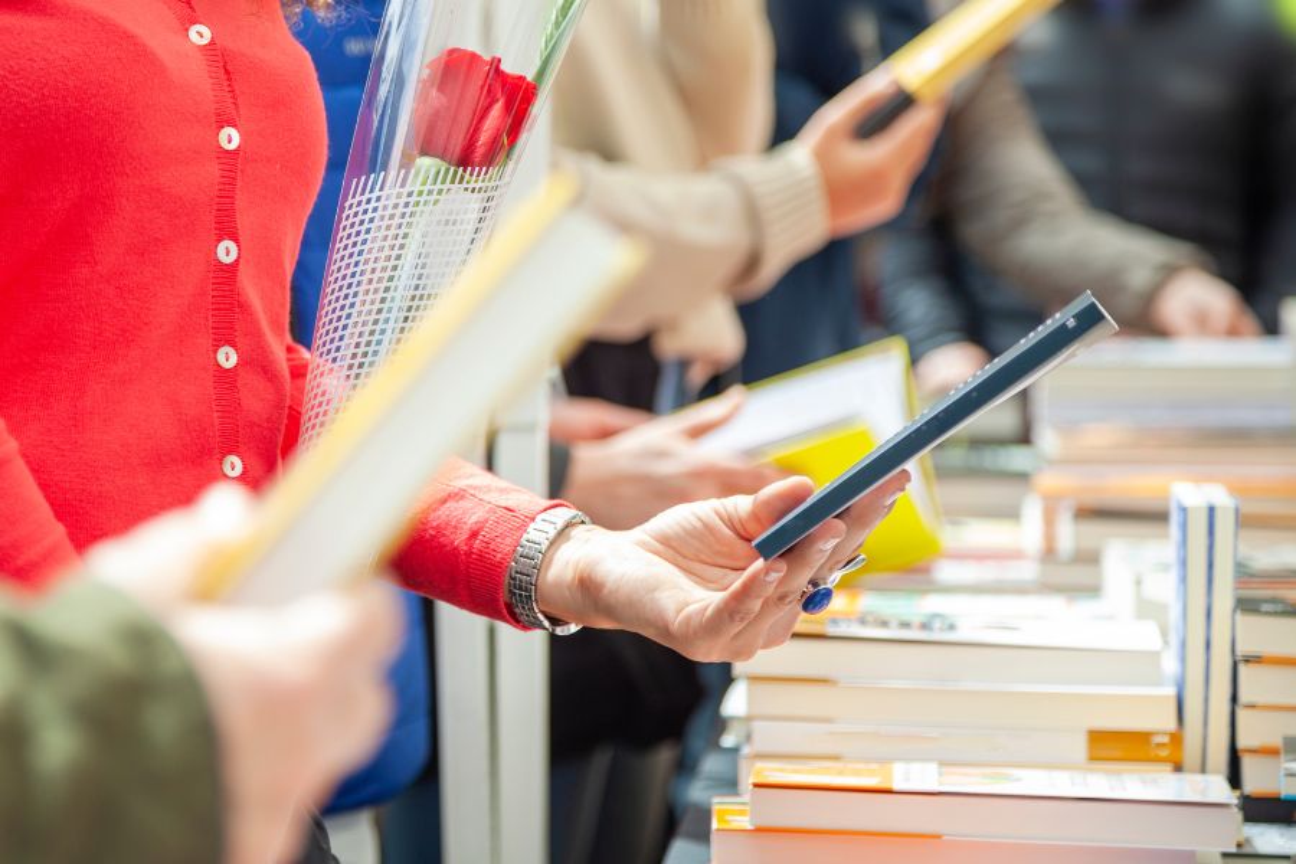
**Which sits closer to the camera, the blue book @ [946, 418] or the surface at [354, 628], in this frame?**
The surface at [354, 628]

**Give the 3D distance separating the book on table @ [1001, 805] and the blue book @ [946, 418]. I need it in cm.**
About 26 centimeters

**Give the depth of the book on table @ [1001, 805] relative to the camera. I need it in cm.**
About 116 centimeters

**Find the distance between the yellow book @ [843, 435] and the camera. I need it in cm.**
About 152 centimeters

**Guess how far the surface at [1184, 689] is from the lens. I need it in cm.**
About 127 centimeters

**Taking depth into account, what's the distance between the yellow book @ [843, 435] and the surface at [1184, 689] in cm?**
About 34 centimeters

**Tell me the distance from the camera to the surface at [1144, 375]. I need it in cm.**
About 187 centimeters

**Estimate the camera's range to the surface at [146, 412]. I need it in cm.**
About 102 centimeters

